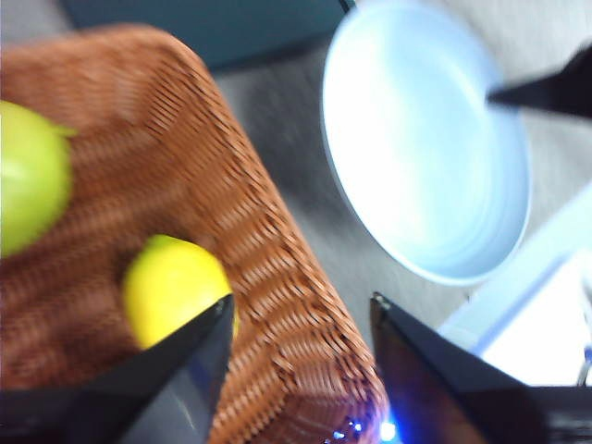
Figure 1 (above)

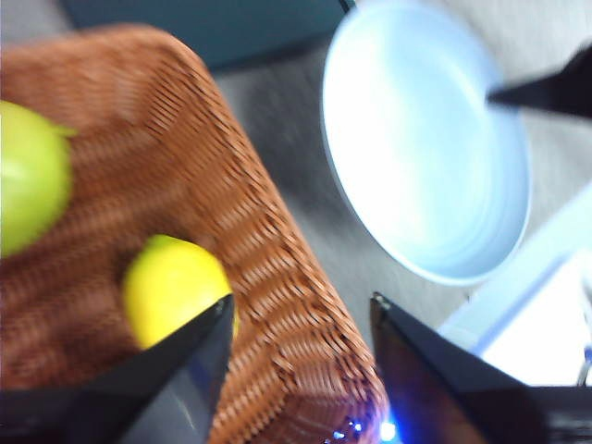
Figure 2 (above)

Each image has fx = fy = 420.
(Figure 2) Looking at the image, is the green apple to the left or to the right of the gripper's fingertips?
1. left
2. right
1
